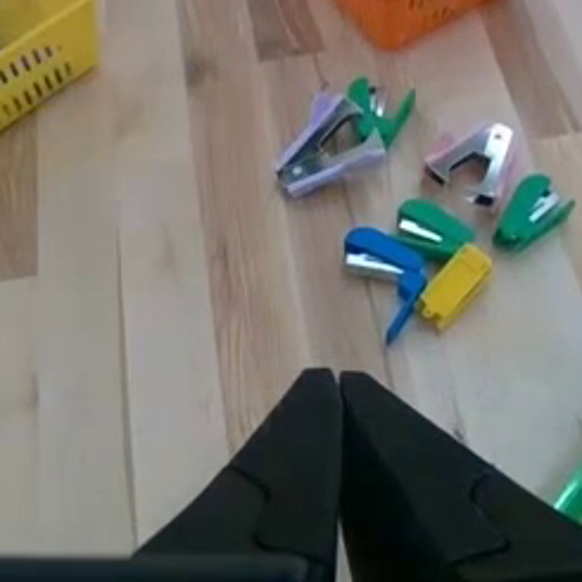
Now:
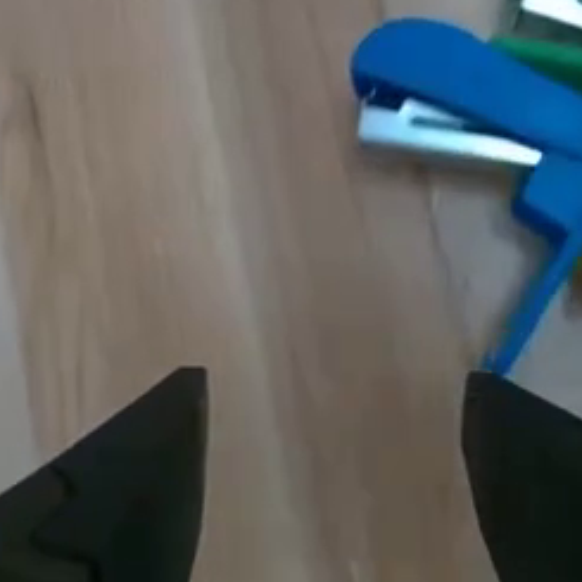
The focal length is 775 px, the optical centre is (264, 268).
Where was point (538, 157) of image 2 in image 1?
[402, 271]
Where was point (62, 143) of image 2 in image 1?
[236, 265]
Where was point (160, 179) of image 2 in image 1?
[272, 278]
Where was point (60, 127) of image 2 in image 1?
[235, 259]
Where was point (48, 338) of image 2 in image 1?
[226, 331]
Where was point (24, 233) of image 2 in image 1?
[219, 295]
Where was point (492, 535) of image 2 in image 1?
on the gripper
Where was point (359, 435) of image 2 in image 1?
[343, 366]
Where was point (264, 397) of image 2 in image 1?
[308, 353]
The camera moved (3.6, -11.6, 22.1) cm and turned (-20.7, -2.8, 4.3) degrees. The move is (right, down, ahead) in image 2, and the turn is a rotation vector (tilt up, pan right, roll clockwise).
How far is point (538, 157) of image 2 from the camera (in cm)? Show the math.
Same point in image 1: (402, 271)
Lens distortion: small
Corrected for the turn = (402, 271) rotated by (20.7, 2.8, -4.3) degrees = (442, -36)
Parallax in y = -36 − 157 = -193 px
Pixels from centre = -36 − 268 = -304 px
Depth = (focal length × move down − pixels from centre × move ahead) ÷ parallax = (775 × (-11.6) − (-304) × 22.1) ÷ (-193) = (-8990 − (-6718.4)) ÷ (-193) = -2271.6 ÷ (-193) = 11.8 cm
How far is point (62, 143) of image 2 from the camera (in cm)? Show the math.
Same point in image 1: (236, 265)
Lens distortion: small
Corrected for the turn = (236, 265) rotated by (20.7, 2.8, -4.3) degrees = (262, -27)
Parallax in x = 262 − 62 = 200 px
Pixels from centre = 262 − 264 = -2 px
Depth = (focal length × move right − pixels from centre × move ahead) ÷ parallax = (775 × 3.6 − (-2) × 22.1) ÷ 200 = (2790 − (-44.2)) ÷ 200 = 2834.2 ÷ 200 = 14.2 cm
